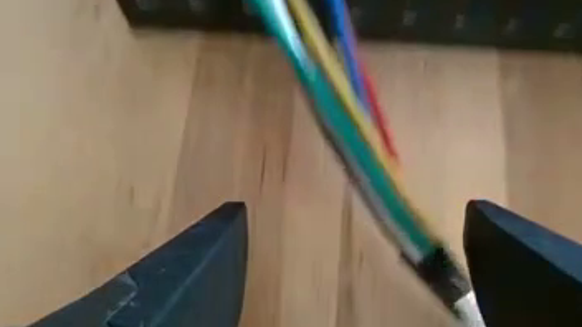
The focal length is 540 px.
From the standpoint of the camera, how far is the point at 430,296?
0.134m

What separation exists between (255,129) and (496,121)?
0.223ft

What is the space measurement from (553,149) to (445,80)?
3.5 centimetres

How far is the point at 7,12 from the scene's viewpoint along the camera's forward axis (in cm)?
15.6

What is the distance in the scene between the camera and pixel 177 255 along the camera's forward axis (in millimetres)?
78

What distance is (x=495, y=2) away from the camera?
0.137 meters

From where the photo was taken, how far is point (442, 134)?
0.147 m

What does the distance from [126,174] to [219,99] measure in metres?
0.032

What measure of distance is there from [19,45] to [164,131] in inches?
1.98

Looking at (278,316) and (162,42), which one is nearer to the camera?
(278,316)

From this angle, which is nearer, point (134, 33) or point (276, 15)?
point (276, 15)

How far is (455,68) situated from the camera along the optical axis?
6.05 inches

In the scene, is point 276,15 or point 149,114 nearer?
point 276,15

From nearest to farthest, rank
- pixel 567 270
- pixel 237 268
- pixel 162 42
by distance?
pixel 567 270 → pixel 237 268 → pixel 162 42

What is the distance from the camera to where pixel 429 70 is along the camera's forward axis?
0.153 meters

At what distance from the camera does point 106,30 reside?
155 millimetres

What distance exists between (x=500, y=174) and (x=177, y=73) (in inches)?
3.68

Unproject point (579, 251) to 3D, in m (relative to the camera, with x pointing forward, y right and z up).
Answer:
(0.078, 0.043, -0.013)

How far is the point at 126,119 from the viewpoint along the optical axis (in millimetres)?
147

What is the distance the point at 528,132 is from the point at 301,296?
7.8 cm

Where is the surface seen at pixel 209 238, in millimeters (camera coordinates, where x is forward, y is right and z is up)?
(84, -13, -12)

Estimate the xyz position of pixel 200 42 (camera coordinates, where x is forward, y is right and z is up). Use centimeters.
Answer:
(15.4, -2.6, 3.5)

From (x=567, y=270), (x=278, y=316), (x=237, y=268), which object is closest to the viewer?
(x=567, y=270)
